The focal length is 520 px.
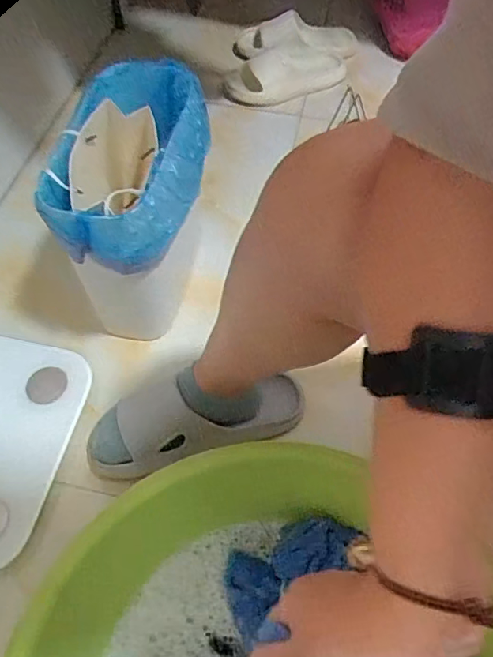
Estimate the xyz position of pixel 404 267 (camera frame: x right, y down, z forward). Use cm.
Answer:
(8.1, -3.1, 26.6)

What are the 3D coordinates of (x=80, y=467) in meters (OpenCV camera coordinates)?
(-0.210, 0.176, 0.658)

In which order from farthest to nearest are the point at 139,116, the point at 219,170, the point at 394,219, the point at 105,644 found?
the point at 219,170 > the point at 139,116 > the point at 105,644 > the point at 394,219

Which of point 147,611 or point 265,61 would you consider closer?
point 147,611

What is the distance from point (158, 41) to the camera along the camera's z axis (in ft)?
4.111

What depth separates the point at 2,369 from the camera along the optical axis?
71.3 centimetres

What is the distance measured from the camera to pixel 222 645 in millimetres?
551

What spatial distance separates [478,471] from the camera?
0.721 ft

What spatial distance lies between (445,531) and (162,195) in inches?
18.09

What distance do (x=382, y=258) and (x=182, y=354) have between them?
0.547m

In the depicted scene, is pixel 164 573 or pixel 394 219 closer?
pixel 394 219

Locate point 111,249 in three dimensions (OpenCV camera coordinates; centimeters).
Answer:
(-14.7, -8.6, 56.3)

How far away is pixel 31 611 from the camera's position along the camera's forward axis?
447 mm

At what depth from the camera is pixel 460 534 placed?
218mm

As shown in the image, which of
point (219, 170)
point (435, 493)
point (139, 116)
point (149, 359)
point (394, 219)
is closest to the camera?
point (435, 493)

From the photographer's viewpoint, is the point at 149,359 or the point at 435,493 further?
the point at 149,359

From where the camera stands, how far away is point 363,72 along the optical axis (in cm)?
111.4

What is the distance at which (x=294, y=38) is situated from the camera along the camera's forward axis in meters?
1.178

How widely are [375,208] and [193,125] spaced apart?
1.477ft

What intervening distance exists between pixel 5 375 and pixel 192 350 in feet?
0.852

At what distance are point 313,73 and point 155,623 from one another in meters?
1.119

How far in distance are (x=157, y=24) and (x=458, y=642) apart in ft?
4.147

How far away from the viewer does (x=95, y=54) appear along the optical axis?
4.179 feet
